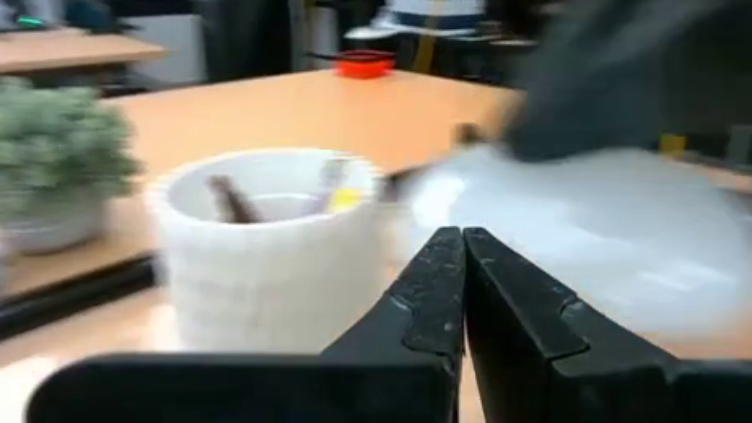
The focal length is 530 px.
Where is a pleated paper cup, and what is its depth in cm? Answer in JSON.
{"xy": [272, 283], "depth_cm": 25.0}
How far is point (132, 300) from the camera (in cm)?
39.0
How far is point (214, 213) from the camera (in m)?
0.31
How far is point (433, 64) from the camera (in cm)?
238.7
